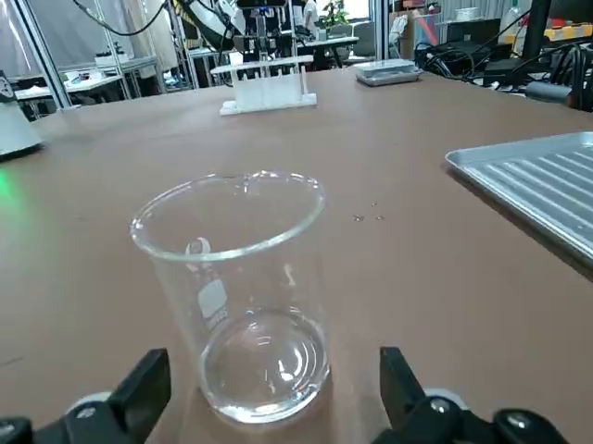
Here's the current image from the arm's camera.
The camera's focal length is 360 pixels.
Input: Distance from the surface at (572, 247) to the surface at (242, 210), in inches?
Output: Close to 8.8 in.
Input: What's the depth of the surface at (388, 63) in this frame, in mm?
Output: 988 mm from the camera.
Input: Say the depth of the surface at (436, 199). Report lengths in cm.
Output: I'd say 34.1 cm.
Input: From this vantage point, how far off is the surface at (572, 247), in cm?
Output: Its depth is about 24.2 cm.
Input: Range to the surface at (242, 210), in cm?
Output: I'd say 18.3 cm.
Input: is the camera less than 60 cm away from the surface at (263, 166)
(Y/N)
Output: Y
